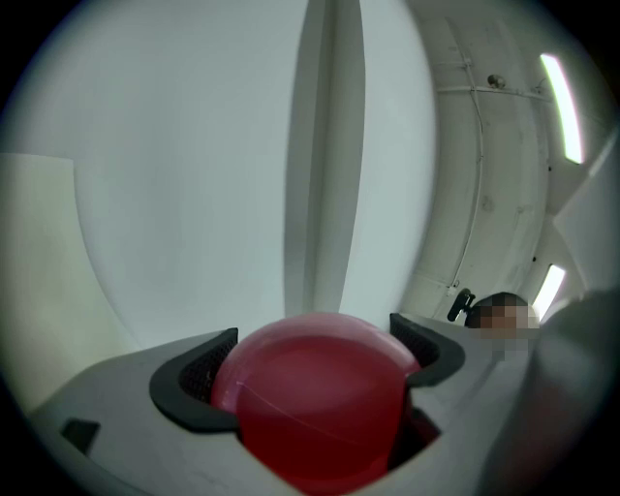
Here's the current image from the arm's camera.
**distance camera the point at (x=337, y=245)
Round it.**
55 centimeters

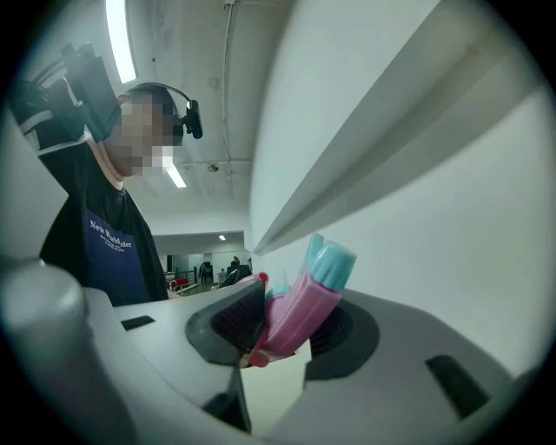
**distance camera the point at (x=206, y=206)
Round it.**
365 centimeters

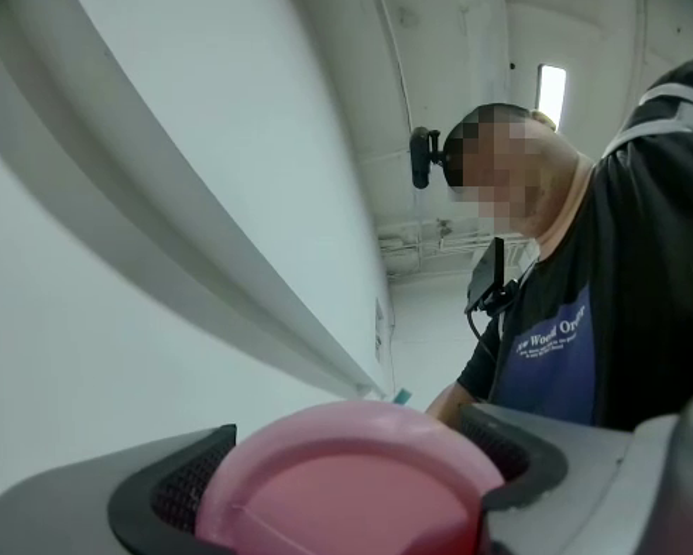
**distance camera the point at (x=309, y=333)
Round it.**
87 centimeters

